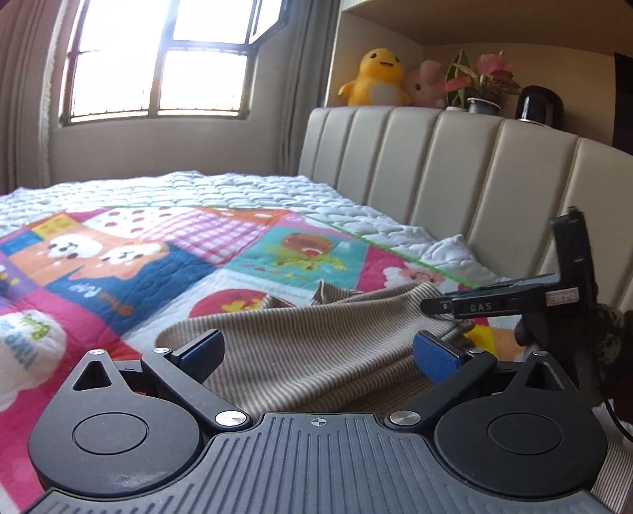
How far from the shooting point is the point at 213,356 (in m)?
0.113

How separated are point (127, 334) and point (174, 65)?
202.3cm

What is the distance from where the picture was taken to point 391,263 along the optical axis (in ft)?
1.551

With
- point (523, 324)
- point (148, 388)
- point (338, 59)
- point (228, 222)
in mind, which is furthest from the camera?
point (338, 59)

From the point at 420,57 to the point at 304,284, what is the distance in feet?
5.050

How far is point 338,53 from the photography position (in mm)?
1109

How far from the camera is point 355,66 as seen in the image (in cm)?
115.2

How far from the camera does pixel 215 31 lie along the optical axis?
1.503 m

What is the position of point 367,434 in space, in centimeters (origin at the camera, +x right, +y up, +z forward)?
(1.1, -3.7, 5.6)

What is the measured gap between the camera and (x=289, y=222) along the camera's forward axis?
1.952ft

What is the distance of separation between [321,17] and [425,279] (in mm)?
2065

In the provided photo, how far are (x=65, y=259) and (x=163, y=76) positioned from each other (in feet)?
5.889

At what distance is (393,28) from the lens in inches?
43.68

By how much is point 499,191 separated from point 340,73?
998mm

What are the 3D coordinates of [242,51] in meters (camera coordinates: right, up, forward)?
(-0.525, 1.459, 1.622)

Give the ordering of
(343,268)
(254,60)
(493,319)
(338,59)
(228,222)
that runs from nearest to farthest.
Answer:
(493,319)
(343,268)
(228,222)
(338,59)
(254,60)

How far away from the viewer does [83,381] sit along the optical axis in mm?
64

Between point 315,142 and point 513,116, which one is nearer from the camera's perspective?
point 513,116

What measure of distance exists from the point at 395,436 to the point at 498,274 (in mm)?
588

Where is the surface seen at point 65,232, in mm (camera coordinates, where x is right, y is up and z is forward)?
(-493, 58, 420)

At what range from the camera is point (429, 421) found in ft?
0.197

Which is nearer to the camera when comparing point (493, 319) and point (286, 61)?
point (493, 319)
